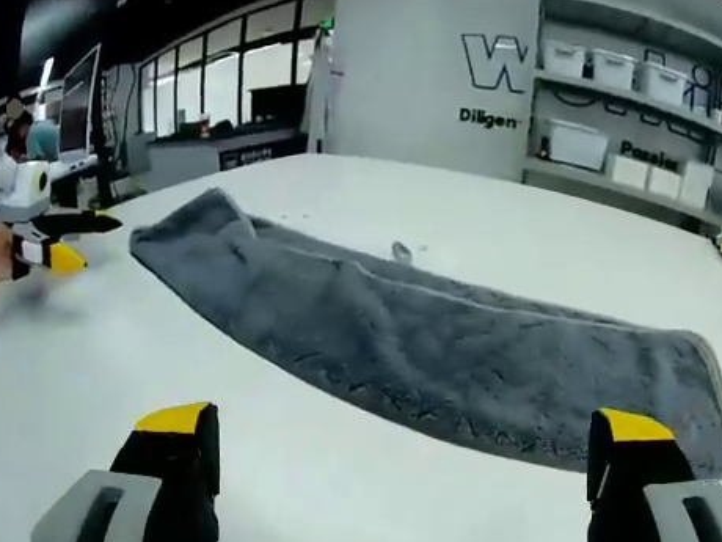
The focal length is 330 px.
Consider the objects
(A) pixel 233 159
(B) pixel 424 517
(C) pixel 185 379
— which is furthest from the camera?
(A) pixel 233 159

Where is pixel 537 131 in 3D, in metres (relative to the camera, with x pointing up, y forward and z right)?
(1.029, 2.025, 1.272)

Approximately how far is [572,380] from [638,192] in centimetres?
197.1

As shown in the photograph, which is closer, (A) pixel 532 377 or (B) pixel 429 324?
(A) pixel 532 377

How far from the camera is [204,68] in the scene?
4044 mm

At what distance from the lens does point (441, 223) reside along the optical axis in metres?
0.511

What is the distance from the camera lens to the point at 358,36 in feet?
7.618

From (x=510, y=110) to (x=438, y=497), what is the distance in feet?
8.547

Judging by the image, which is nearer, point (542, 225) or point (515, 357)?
point (515, 357)

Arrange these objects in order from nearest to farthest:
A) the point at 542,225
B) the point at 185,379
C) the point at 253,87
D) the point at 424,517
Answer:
the point at 424,517
the point at 185,379
the point at 542,225
the point at 253,87

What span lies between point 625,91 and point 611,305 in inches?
71.79

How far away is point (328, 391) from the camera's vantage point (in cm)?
21.3

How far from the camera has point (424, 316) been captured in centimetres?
26.9

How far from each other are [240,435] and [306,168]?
81.8 centimetres

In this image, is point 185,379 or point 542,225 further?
point 542,225

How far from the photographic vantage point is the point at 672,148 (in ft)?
4.910

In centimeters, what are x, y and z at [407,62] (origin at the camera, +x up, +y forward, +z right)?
(169.6, 229.6, 33.6)

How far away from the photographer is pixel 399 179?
0.787 meters

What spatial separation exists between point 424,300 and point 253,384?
6.41 inches

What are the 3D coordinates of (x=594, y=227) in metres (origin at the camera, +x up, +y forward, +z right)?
(0.087, 0.541, 0.462)

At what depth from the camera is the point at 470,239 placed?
45.6 cm

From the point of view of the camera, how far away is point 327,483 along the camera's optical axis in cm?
15.3

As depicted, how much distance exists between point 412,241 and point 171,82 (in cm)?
620.3
